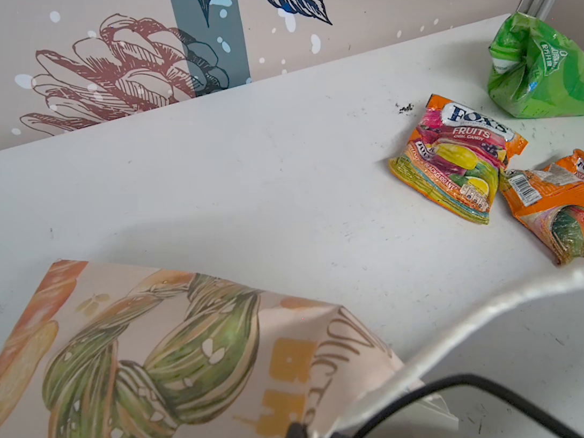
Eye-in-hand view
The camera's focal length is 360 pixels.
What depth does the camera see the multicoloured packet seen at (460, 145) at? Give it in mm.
438

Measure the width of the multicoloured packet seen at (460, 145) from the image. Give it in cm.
11.4

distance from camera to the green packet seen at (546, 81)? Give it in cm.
46.3

